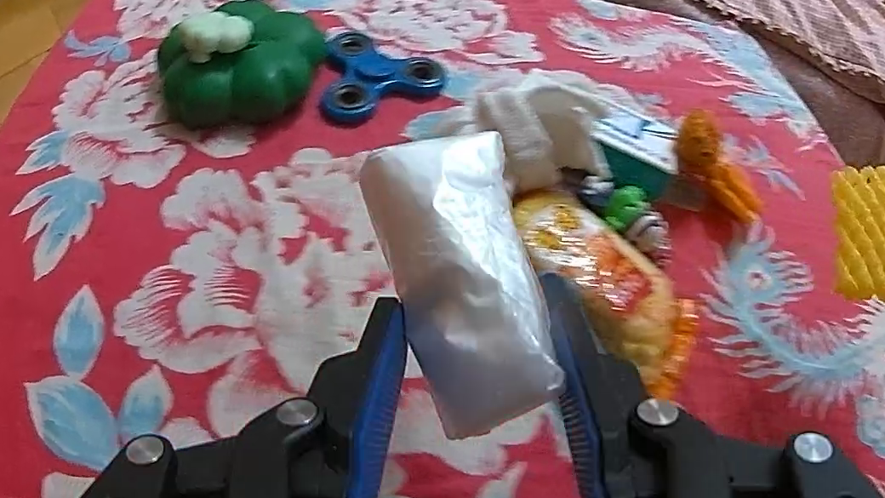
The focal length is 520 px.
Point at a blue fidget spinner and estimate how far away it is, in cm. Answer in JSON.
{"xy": [351, 99], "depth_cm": 26.3}
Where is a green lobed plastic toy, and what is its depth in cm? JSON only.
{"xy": [251, 83], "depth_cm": 22.8}
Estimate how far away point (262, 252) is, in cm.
19.7
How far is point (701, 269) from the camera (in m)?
0.237
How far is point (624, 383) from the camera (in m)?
0.088
